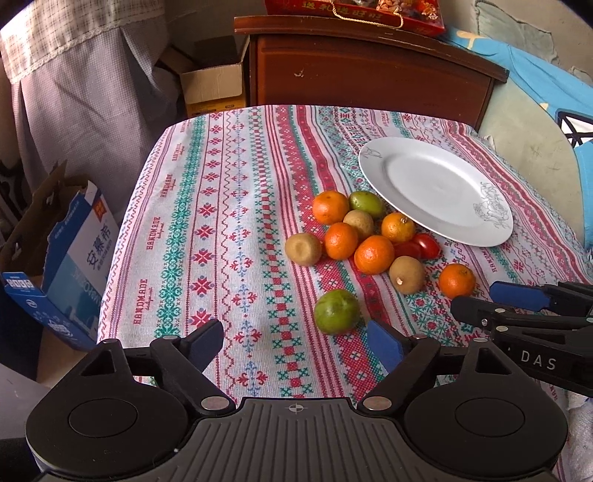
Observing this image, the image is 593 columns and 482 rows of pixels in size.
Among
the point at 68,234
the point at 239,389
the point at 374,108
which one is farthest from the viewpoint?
the point at 374,108

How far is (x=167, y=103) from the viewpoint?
0.44 meters

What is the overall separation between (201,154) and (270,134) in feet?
0.33

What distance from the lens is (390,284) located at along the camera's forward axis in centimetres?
21.1

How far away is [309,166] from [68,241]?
383mm

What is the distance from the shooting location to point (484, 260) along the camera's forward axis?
0.23 metres

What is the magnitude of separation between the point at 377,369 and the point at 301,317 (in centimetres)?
6.3

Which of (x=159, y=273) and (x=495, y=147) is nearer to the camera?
(x=159, y=273)

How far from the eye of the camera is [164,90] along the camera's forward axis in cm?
41.1

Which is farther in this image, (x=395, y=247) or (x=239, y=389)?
(x=395, y=247)

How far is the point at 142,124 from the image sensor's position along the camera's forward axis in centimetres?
41.0

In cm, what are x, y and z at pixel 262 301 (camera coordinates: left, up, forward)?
(2.5, -3.2, 19.3)

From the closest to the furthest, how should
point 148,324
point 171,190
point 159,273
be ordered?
point 148,324 → point 159,273 → point 171,190

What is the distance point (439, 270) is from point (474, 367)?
0.555ft

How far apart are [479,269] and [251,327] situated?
8.37 inches

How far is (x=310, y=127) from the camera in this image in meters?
0.37

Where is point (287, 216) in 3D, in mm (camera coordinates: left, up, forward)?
(9, 37, 254)

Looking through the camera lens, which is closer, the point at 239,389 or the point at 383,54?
the point at 239,389

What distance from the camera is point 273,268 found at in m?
0.21

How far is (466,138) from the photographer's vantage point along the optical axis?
41.3 cm

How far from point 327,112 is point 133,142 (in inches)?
14.11

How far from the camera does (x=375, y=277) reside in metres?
0.21

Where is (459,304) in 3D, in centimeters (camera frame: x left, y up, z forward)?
(-11.7, -3.5, 17.5)
